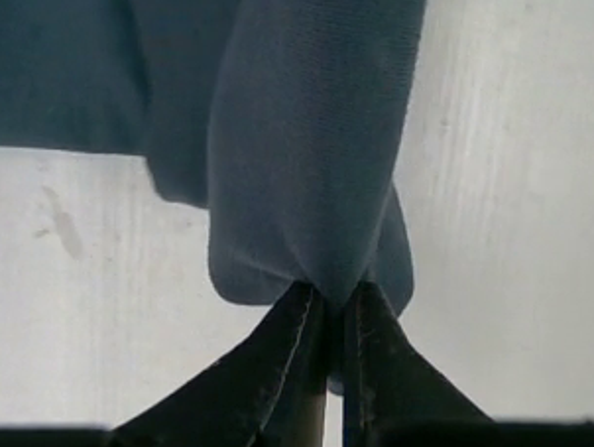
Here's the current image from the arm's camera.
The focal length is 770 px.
**I'd like the distance from the camera to pixel x=368, y=67. (in cm)**
14.4 cm.

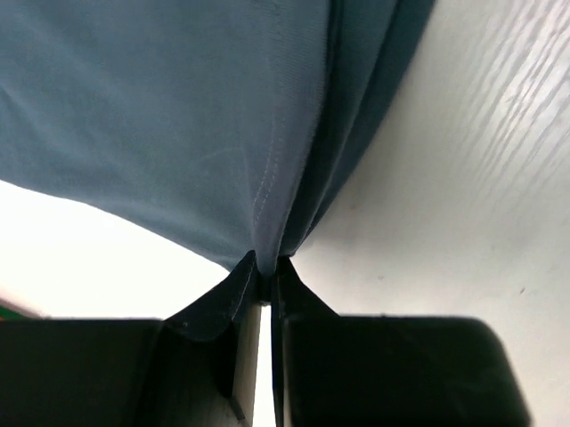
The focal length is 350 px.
**I'd like the distance from the camera to pixel x=158, y=139. (in cm)**
14.7 cm.

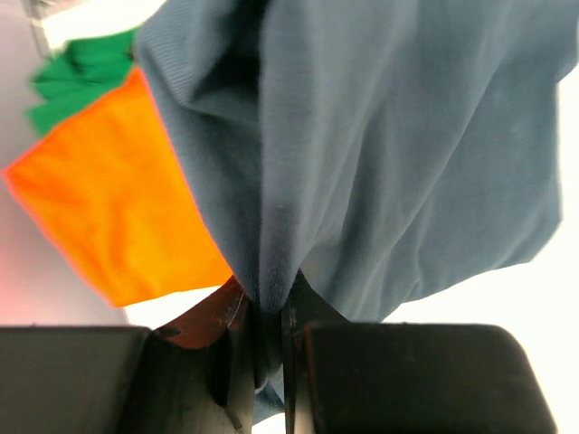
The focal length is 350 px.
**I'd like the distance from the camera to pixel x=471, y=138. (in cm)**
21.4 cm.

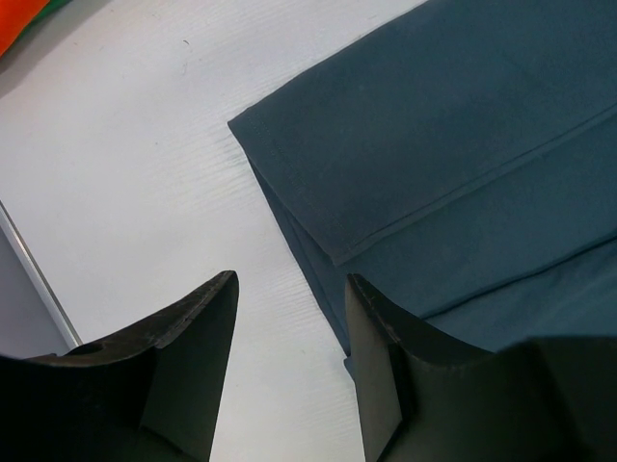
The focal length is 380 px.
**I'd like the distance from the camera to pixel x=364, y=101. (in cm)**
24.9 cm.

